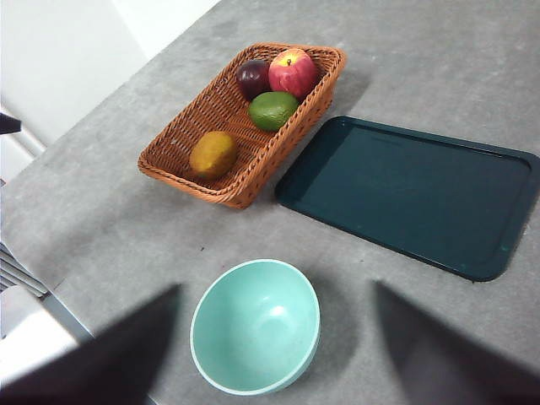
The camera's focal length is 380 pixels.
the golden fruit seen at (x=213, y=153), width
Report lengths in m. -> 0.07 meters.
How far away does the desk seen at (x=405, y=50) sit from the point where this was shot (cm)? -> 59 centimeters.
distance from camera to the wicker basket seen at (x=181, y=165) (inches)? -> 22 inches.
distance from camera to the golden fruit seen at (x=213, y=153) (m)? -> 0.50 meters.
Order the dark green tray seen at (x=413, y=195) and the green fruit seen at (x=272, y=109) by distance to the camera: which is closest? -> The dark green tray.
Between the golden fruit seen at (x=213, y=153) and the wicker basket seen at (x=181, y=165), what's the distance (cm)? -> 9 centimeters.
